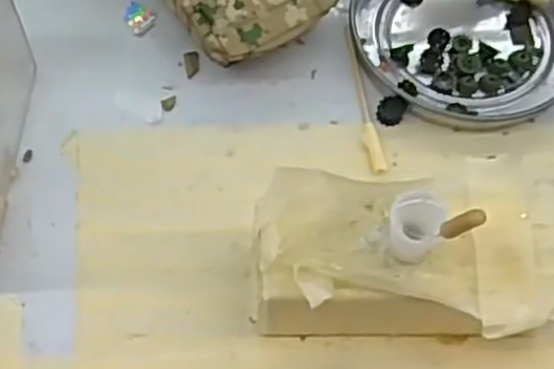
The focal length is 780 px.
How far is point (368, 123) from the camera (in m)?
0.255
